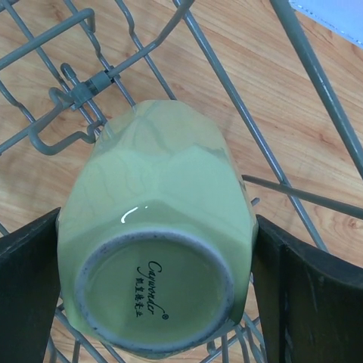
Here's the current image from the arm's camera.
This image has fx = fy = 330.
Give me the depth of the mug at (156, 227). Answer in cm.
9.5
